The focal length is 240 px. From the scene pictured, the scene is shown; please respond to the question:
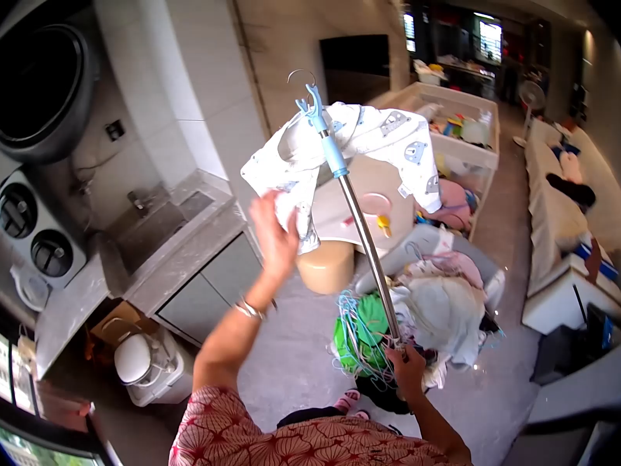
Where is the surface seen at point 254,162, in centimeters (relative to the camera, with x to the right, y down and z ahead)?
(-11.1, -14.2, 45.8)

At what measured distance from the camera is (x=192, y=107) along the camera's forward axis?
77.8cm

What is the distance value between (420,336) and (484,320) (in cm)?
28.7

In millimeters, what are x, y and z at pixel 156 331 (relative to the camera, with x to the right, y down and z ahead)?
(-824, 534, 1015)

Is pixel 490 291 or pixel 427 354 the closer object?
pixel 490 291

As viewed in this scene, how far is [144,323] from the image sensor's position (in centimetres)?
91.4

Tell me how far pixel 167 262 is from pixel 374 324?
0.872 metres

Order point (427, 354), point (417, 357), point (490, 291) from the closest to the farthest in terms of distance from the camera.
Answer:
1. point (417, 357)
2. point (490, 291)
3. point (427, 354)

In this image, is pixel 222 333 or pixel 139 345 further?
pixel 139 345

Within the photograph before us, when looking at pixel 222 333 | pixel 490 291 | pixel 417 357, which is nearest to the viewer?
pixel 222 333

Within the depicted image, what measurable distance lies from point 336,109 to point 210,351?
17.47 inches

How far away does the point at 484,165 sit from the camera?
60.40 inches

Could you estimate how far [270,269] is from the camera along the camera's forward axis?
351mm

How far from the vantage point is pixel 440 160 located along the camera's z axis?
171.1cm

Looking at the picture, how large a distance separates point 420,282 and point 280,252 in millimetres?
548

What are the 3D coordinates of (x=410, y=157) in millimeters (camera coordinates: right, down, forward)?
(196, -148, 425)

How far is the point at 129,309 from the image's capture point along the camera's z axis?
0.834 meters

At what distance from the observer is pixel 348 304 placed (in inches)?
32.73

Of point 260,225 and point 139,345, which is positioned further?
point 139,345

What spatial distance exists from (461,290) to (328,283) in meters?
0.915

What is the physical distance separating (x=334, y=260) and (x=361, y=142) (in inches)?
40.47

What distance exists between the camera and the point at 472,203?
1.389 m

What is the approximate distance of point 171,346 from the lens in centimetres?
100.7
